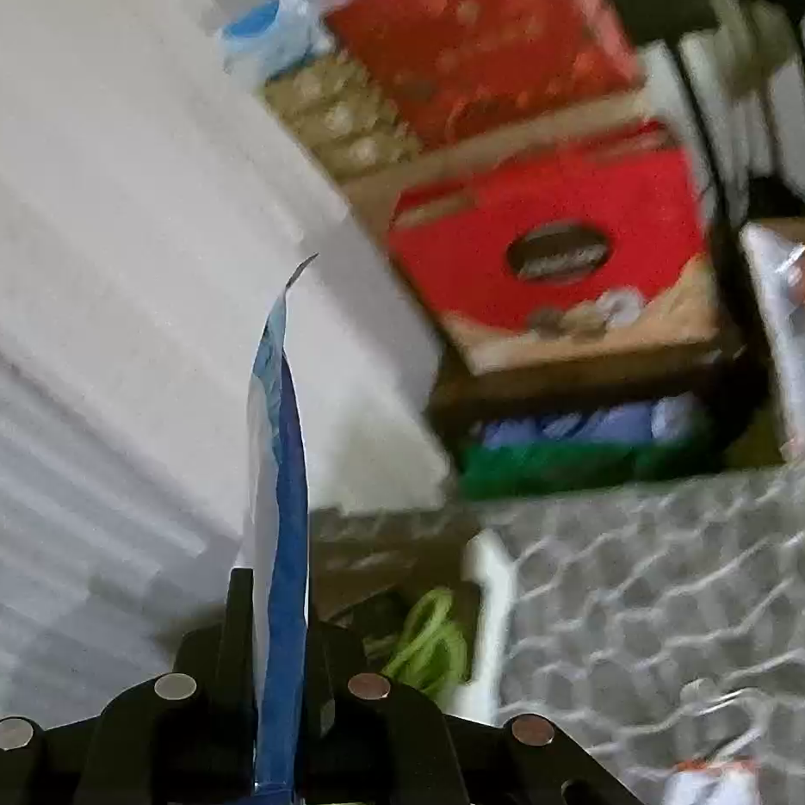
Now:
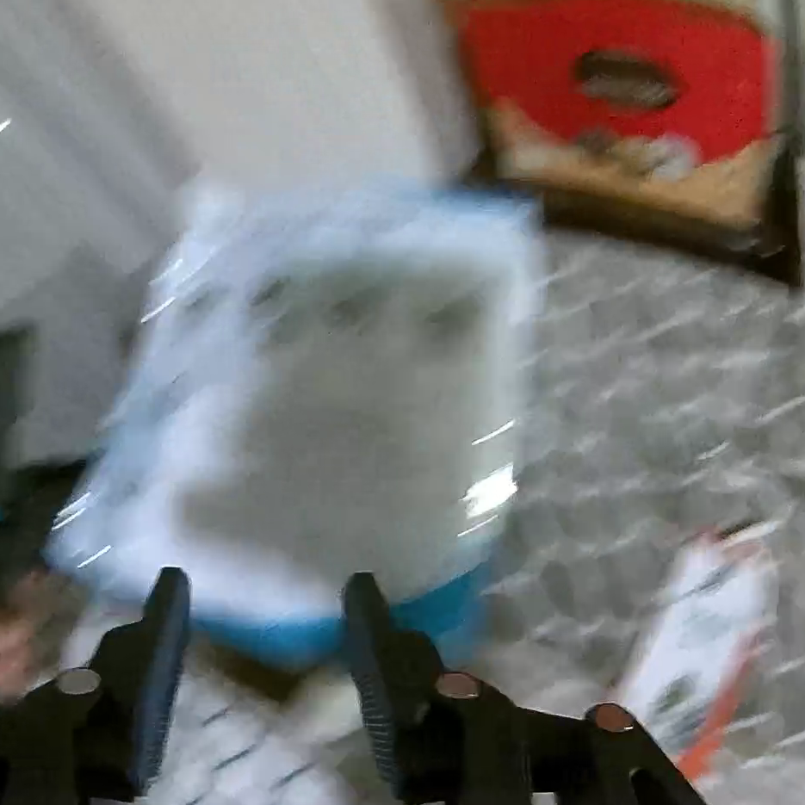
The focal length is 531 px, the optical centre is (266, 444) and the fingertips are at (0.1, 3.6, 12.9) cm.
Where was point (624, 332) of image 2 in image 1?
[599, 594]
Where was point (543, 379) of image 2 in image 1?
[529, 665]
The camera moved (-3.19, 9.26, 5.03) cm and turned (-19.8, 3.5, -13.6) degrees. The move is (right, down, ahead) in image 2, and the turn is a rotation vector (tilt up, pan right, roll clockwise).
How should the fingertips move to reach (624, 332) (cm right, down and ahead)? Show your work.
Match in image 1: (599, 594)
Lens distortion: too large to triangulate
Depth ≈ 23.1 cm
Right of the camera ≈ 19.1 cm
Down from the camera ≈ -6.0 cm
From the fingertips = (right, down, depth) − fingertips = (19.1, -6.0, 23.1) − (0.1, 3.6, 12.9) = (19.0, -9.6, 10.2) cm
Would closing now pinch that exact spot? no
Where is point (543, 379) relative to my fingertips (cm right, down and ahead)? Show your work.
Match in image 1: (529, 665)
Lens distortion: too large to triangulate
Depth ≈ 24.6 cm
Right of the camera ≈ 14.3 cm
Down from the camera ≈ -3.4 cm
From the fingertips = (right, down, depth) − fingertips = (14.3, -3.4, 24.6) − (0.1, 3.6, 12.9) = (14.2, -7.0, 11.7) cm
Would closing now pinch that exact spot? no
